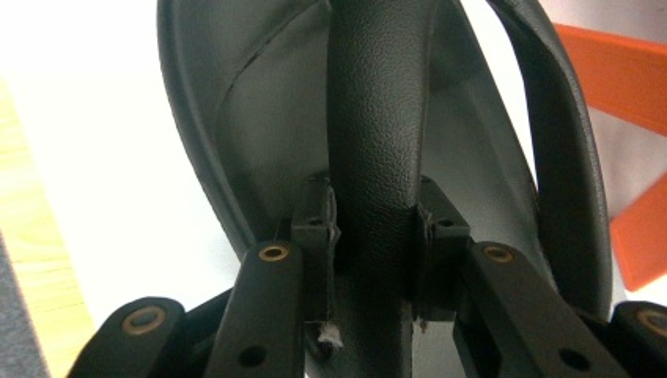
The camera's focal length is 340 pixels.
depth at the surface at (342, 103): 8.2 cm
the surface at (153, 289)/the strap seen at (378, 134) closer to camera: the strap seen at (378, 134)
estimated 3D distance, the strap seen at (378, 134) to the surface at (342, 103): 1.1 cm
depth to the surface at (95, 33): 16.8 cm
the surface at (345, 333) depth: 8.6 cm
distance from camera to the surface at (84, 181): 16.6 cm
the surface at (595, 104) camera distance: 16.1 cm
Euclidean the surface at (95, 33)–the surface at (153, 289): 13.0 cm
